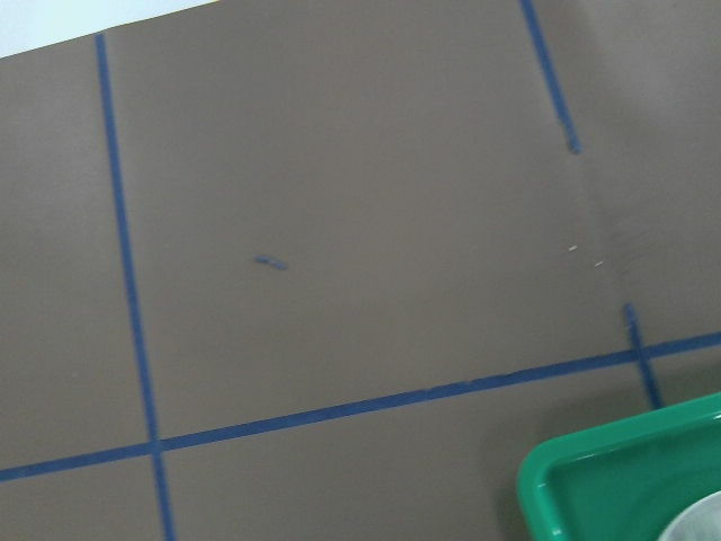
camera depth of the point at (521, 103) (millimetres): 450
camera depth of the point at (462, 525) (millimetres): 402
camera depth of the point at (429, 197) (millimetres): 446
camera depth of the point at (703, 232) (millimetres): 415
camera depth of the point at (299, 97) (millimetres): 476
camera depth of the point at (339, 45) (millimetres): 479
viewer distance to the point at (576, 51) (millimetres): 452
